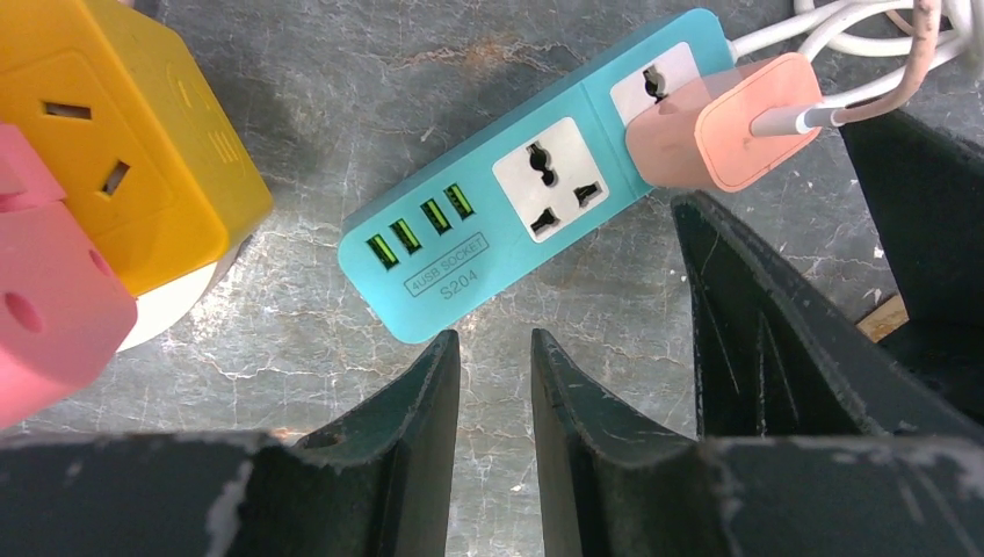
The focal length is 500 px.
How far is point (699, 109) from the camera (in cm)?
14.1
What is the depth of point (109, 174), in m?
0.098
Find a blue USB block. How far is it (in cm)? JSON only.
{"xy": [530, 185], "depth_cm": 17.7}
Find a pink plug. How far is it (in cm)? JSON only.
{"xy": [66, 301], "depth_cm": 8.0}
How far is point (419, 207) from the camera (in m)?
0.170
